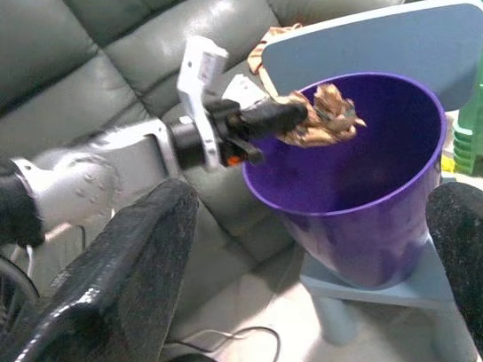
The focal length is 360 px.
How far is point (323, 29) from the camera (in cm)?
61.9
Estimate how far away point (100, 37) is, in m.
1.08
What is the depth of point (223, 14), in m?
1.13
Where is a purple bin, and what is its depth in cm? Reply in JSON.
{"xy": [379, 211], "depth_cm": 40.7}
